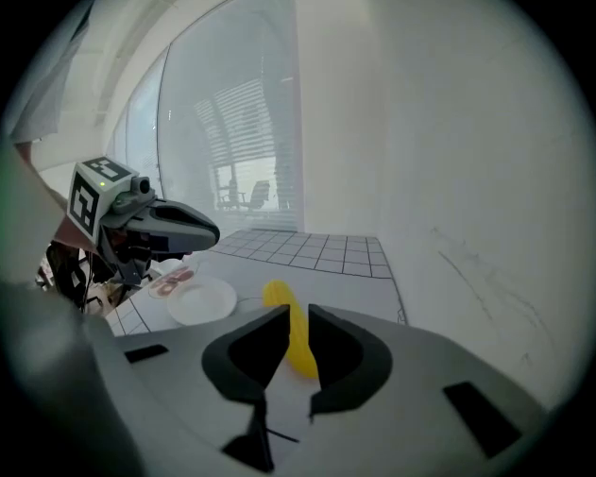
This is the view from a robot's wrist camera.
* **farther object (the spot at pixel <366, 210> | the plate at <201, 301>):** The spot at pixel <366, 210>.
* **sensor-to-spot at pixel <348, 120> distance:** 0.361 m.
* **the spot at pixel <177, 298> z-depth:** 0.236 m.
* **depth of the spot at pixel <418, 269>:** 0.181 m.
